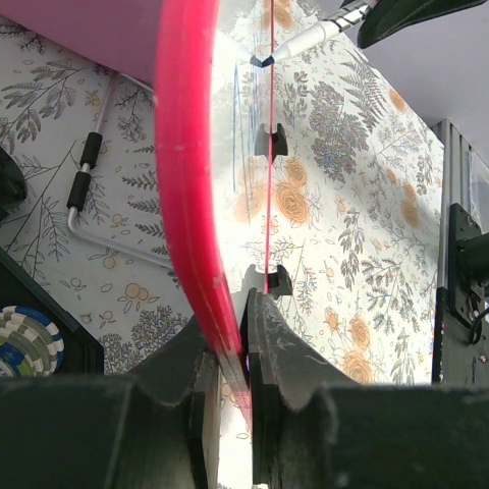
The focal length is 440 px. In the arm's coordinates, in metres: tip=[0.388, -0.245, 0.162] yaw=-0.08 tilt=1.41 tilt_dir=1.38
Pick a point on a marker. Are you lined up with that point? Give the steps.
Marker: pixel (321, 36)
Going straight down, the gripper lands at: (95, 380)
Error right in the image ~ 0.029 m
Error up in the image ~ 0.138 m
Image right, in the arm's axes = (cos(yaw), sin(yaw)) = (cos(-0.08), sin(-0.08)) = (0.997, -0.080)
Image up, in the arm's axes = (-sin(yaw), cos(yaw)) = (0.080, 0.997)
Move = error right * image right + error up * image up = 0.029 * (0.997, -0.080) + 0.138 * (0.080, 0.997) = (0.040, 0.135) m
New position = tip + move = (0.388, -0.245) + (0.040, 0.135) = (0.428, -0.110) m
Distance to move = sqrt(0.040**2 + 0.135**2) = 0.141 m
Lined up (within 0.02 m)? 0.141 >= 0.02, so no
